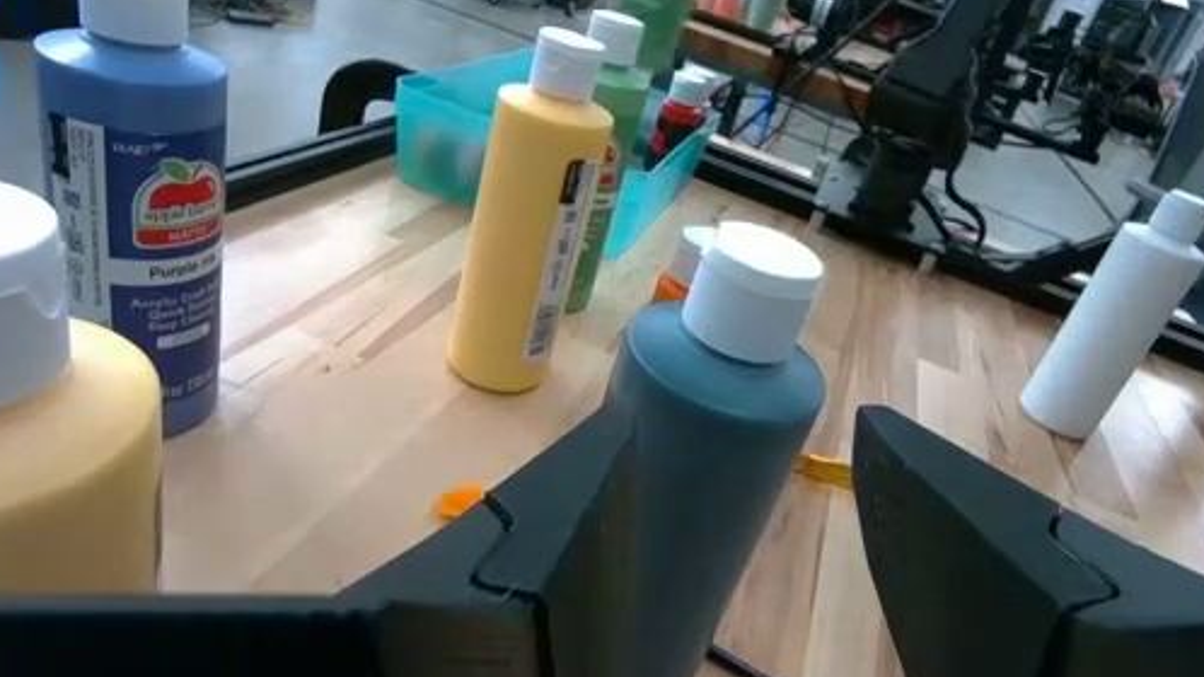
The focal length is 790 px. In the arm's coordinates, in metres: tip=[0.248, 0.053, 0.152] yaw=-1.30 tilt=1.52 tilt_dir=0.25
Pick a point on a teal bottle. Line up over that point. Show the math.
Teal bottle: at (712, 479)
Where the gripper would land: below the picture
Error right in the picture ≈ 0.009 m
Error up in the picture ≈ 0.050 m
Picture right, in the arm's axes = (cos(yaw), sin(yaw)) = (cos(-1.30), sin(-1.30)) = (0.267, -0.964)
Picture up, in the arm's axes = (-sin(yaw), cos(yaw)) = (0.964, 0.267)
Move = error right · picture right + error up · picture up = 0.009 · (0.267, -0.964) + 0.050 · (0.964, 0.267) = (0.051, 0.005) m
Goal = tip + move = (0.248, 0.053) + (0.051, 0.005) = (0.299, 0.058) m
Distance to move = √(0.051² + 0.005²) = 0.051 m
Lined up before the move (within 0.02 m)? 0.051 ≥ 0.02, so no
